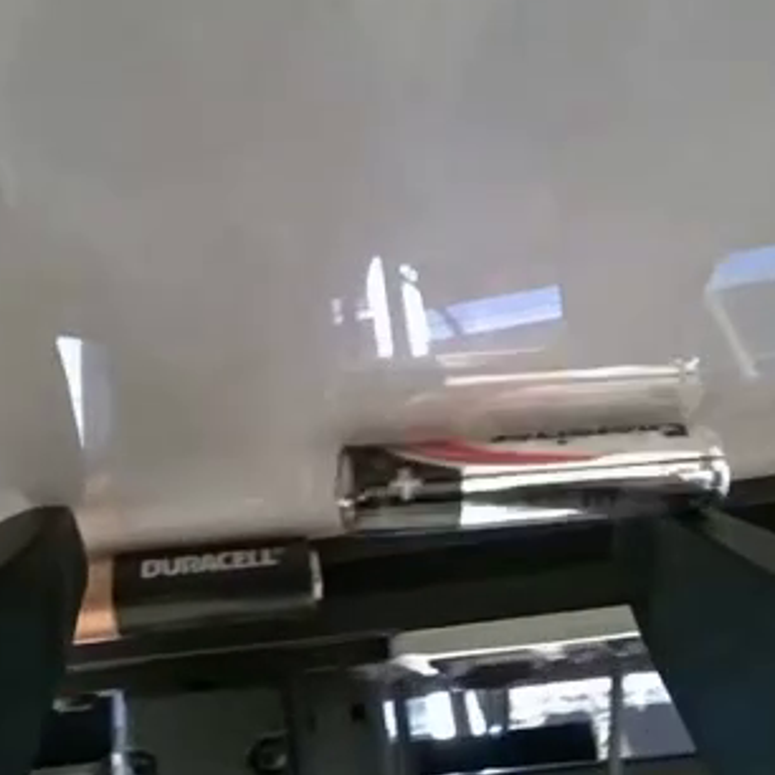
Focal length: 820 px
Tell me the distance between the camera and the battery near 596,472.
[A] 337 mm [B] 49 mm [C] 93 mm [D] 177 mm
[C] 93 mm
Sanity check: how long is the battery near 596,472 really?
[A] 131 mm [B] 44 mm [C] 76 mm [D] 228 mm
[B] 44 mm
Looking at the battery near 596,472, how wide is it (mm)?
11 mm
